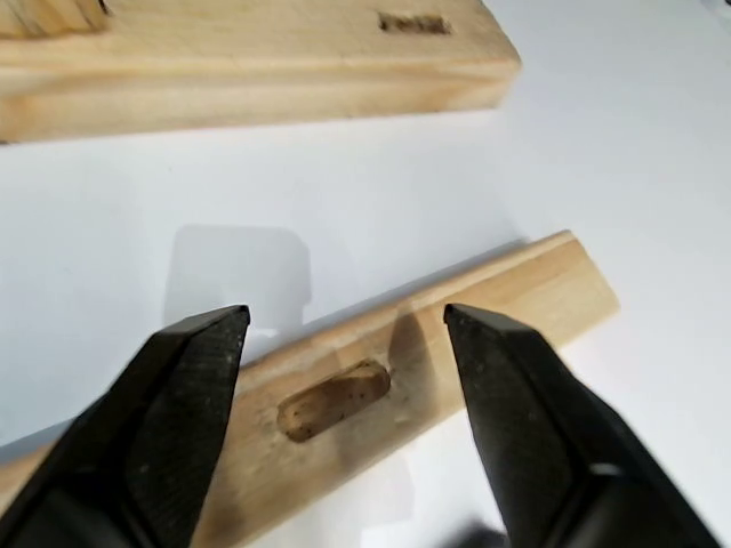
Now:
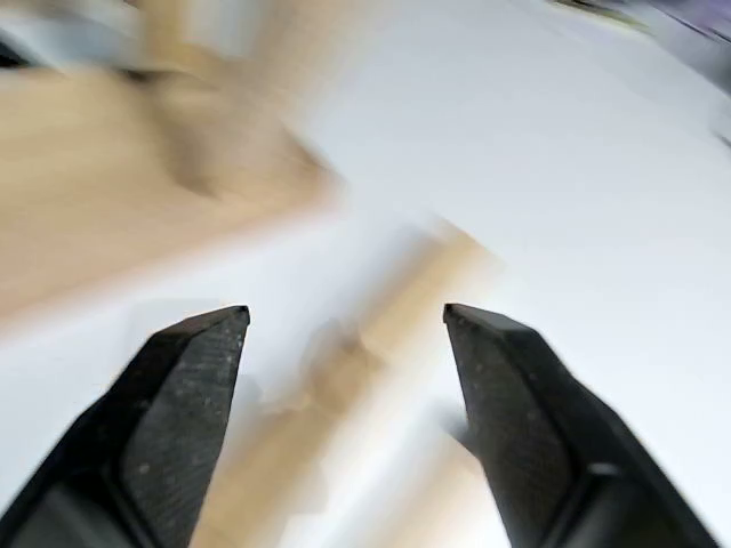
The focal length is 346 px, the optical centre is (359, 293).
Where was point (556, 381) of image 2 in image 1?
on the gripper
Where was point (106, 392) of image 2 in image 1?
on the gripper
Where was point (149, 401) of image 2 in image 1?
on the gripper
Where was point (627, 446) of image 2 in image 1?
on the gripper
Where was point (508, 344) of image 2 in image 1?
on the gripper
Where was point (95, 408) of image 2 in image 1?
on the gripper
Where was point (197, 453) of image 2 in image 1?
on the gripper
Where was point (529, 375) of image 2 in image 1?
on the gripper
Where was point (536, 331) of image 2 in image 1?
on the gripper
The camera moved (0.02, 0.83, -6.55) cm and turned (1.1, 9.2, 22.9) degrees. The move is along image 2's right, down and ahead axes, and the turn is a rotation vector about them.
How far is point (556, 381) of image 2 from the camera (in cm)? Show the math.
Match in image 1: it moves with the camera, so can't triangulate
Estimated depth ≈ 6.0 cm
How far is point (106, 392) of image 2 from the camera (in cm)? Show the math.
Match in image 1: it moves with the camera, so can't triangulate
Estimated depth ≈ 6.0 cm
